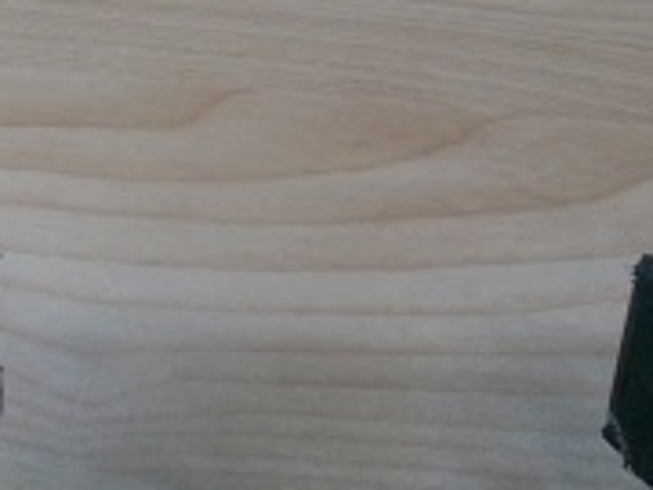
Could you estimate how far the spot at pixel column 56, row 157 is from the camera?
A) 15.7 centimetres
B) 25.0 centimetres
A)

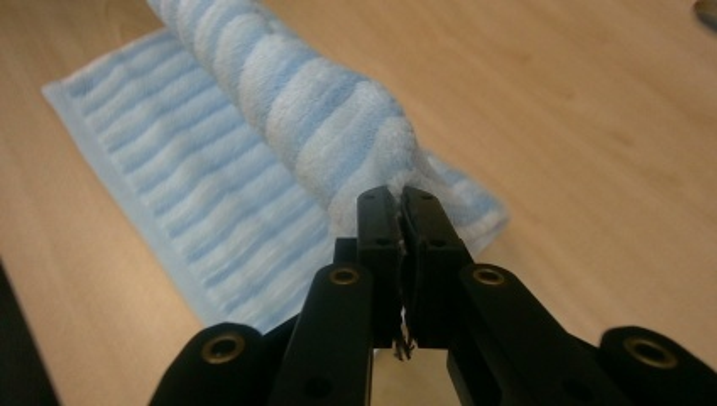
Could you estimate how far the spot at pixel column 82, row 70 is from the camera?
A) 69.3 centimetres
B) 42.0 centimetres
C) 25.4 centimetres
C)

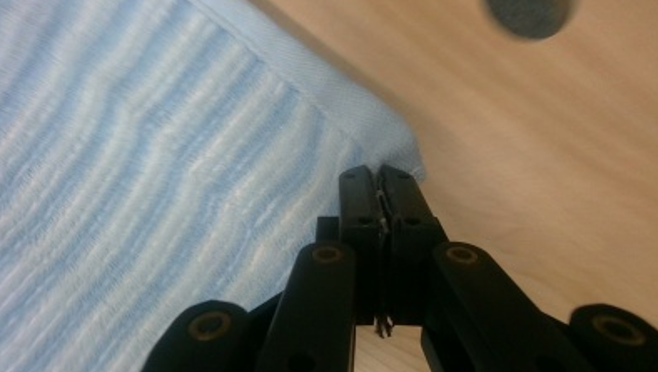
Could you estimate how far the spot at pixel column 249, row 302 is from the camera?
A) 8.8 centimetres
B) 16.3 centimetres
B)

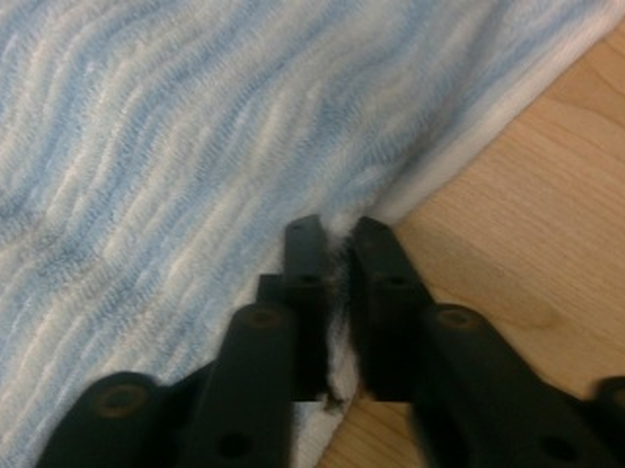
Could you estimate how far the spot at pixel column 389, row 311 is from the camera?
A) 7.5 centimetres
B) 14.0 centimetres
A)

